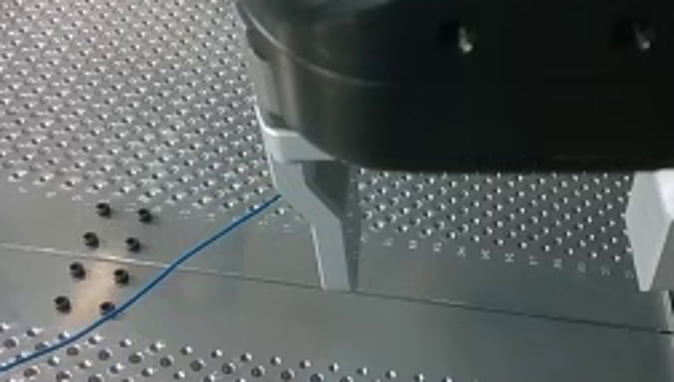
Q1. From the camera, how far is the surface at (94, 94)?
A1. 29.1 inches from the camera.

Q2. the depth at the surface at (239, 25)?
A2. 32.7 inches, roughly.

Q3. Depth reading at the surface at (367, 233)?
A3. 25.6 inches.

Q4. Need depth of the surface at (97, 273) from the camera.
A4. Maybe 23.7 inches.

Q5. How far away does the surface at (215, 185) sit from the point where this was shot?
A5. Somewhere near 26.5 inches.

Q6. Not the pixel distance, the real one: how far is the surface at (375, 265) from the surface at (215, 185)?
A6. Roughly 5.9 inches in a straight line.

